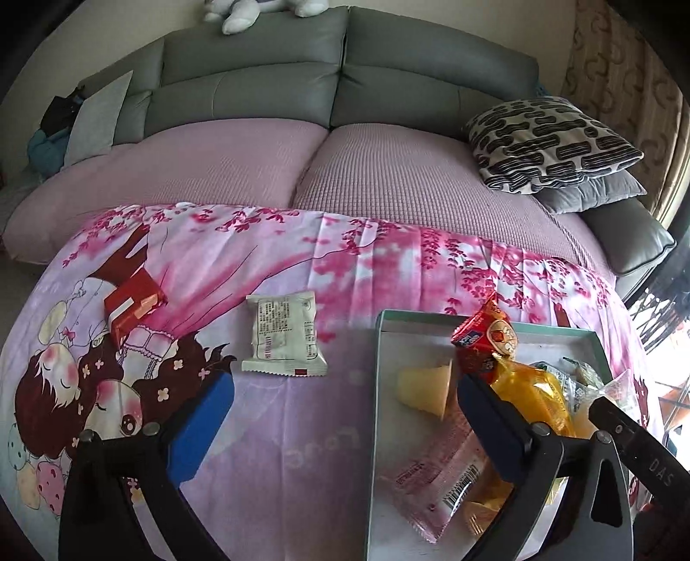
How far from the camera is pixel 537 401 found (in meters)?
0.126

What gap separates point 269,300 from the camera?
0.228 meters

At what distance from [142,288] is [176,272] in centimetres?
4.7

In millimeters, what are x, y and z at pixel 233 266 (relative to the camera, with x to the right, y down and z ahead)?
(-118, -33, 266)

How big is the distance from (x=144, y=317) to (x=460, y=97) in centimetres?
99.5

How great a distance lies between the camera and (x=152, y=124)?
675 millimetres

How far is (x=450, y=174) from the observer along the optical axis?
1.463ft

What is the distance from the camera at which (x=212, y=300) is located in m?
0.237

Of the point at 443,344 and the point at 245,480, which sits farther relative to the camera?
the point at 443,344

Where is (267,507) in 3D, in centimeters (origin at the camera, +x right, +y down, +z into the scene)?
(-5.3, 14.5, 13.5)

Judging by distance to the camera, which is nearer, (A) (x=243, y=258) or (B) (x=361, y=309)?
(B) (x=361, y=309)

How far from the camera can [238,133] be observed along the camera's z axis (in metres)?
0.572

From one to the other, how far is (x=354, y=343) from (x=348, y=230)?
15.7cm

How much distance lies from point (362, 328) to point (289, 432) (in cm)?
10.9

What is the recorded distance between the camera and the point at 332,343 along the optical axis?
0.730ft

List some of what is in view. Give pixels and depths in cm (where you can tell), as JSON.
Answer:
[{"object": "pink wrapped snack", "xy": [436, 483], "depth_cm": 12.2}, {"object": "printed cloth", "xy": [280, 432], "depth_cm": 17.2}, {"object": "white packet", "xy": [282, 334], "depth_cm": 20.4}, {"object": "red box", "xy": [133, 310], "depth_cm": 19.3}, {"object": "green-rimmed tray", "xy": [376, 340]}]

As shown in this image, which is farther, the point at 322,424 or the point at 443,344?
the point at 443,344

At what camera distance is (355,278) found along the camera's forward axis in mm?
267
